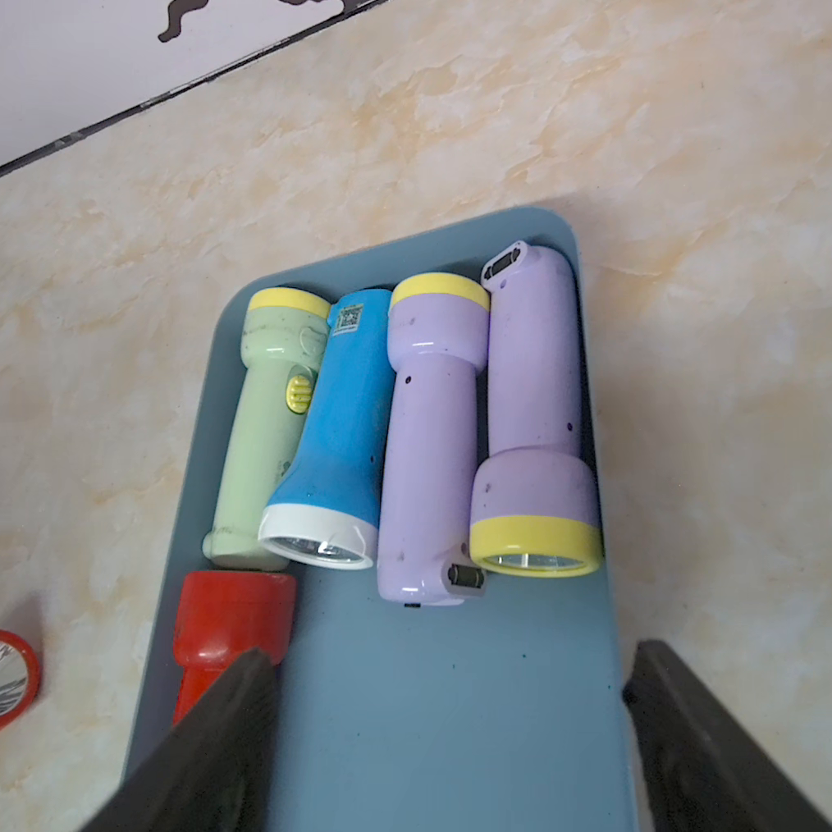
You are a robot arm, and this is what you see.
**Question:** The lilac flashlight @ x=431, y=573 vs. the blue flashlight @ x=321, y=515 — which is nearer the gripper? Answer in JSON.
**Answer:** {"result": "lilac flashlight"}

